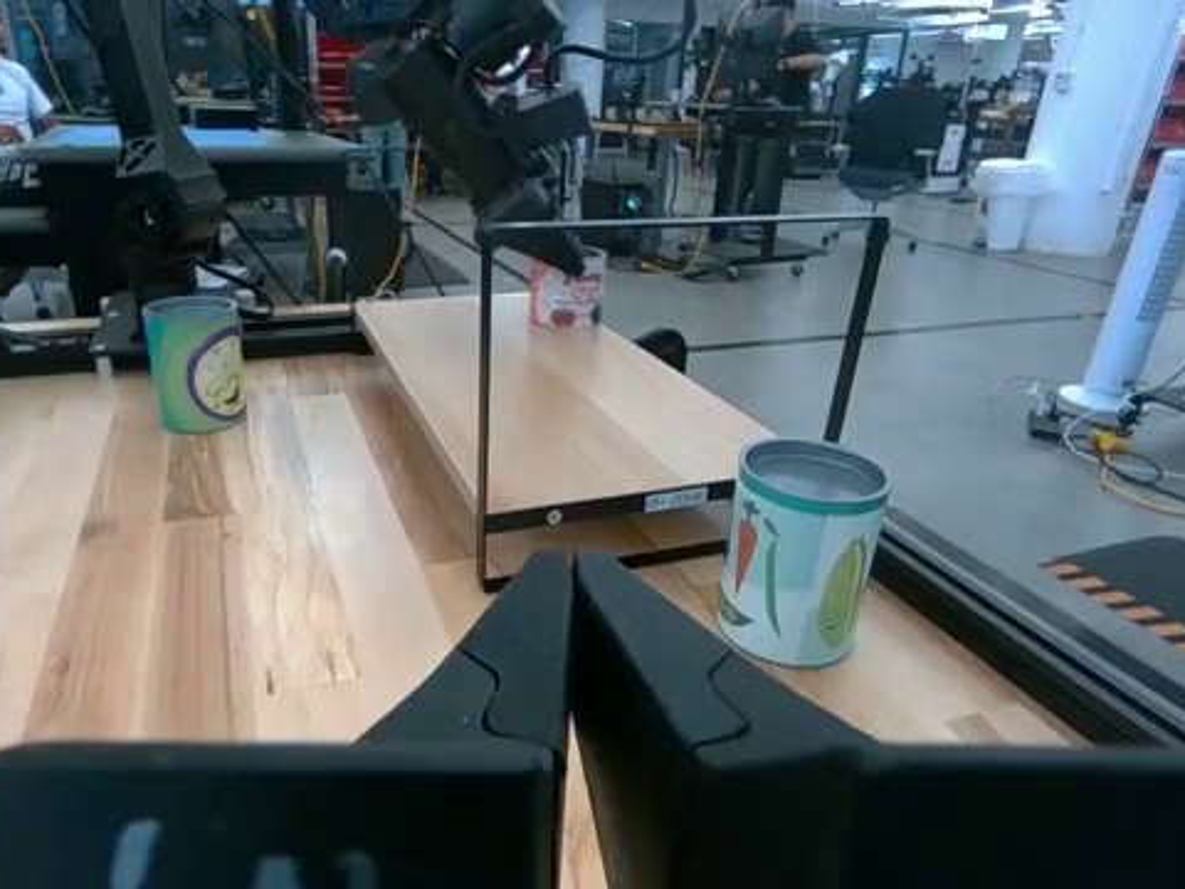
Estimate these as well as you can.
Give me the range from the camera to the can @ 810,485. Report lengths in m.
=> About 0.356 m
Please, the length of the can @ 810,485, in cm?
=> About 10.2 cm
